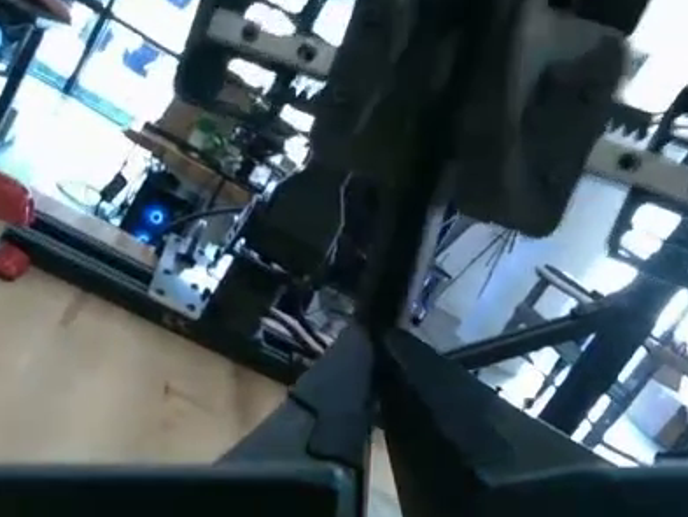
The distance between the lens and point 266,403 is 19.2in.
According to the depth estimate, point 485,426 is 2.6in from the camera.
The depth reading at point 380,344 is 3.7in.
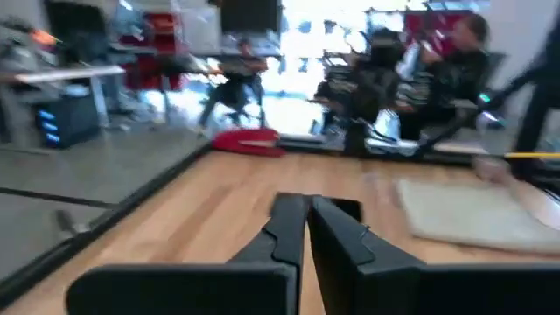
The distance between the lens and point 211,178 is 22.1in.
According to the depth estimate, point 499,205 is 18.4in from the camera.
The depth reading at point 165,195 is 19.7in.
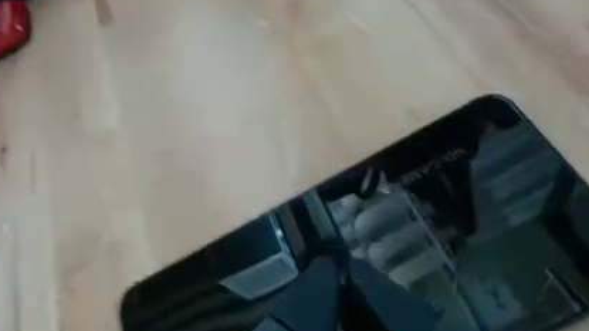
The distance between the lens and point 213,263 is 6.7in.
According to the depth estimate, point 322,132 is 7.5in from the camera.
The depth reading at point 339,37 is 8.5in.
